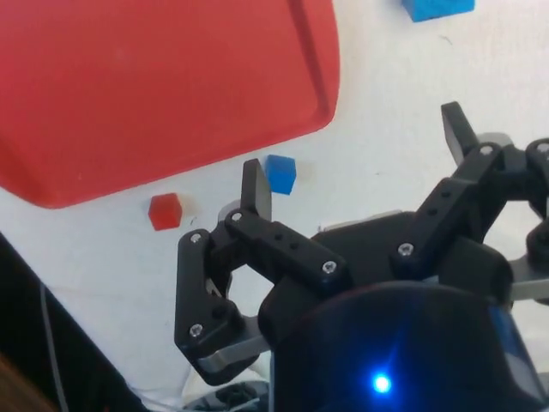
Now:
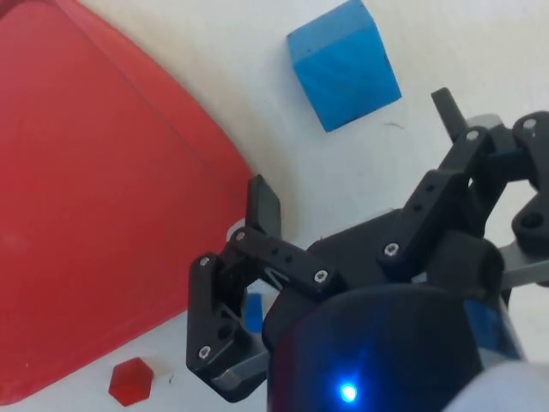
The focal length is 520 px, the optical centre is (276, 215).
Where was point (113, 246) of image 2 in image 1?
[197, 85]
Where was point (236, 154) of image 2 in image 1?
[333, 26]
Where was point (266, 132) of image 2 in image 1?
[353, 18]
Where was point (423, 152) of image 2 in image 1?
[458, 68]
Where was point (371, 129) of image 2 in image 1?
[429, 38]
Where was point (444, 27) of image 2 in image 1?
out of view
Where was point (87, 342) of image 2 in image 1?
[139, 168]
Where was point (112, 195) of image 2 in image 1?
[215, 38]
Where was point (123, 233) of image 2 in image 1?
[210, 75]
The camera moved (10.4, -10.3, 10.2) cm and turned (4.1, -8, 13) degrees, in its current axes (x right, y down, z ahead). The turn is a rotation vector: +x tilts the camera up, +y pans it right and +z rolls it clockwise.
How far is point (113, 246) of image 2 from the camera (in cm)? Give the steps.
In image 1: (197, 85)
Lens distortion: small
With the camera's turn undone = (197, 85) rotated by (-4.1, 8, -13) degrees = (248, 138)
Parallax in x = 248 - 113 = 135 px
Pixels from centre = 248 - 276 = -28 px
Depth = (focal length * move right - pixels from centre * move ahead) / parallax = (520 * 10.4 - (-28) * 10.2) / 135 = (5408 - (-285.6)) / 135 = 5693.6 / 135 = 42.2 cm
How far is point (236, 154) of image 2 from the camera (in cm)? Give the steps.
In image 1: (333, 26)
Lens distortion: small
With the camera's turn undone = (333, 26) rotated by (-4.1, 8, -13) degrees = (365, 48)
Parallax in x = 365 - 236 = 129 px
Pixels from centre = 365 - 276 = 89 px
Depth = (focal length * move right - pixels from centre * move ahead) / parallax = (520 * 10.4 - 89 * 10.2) / 129 = (5408 - 907.8) / 129 = 4500.2 / 129 = 34.9 cm
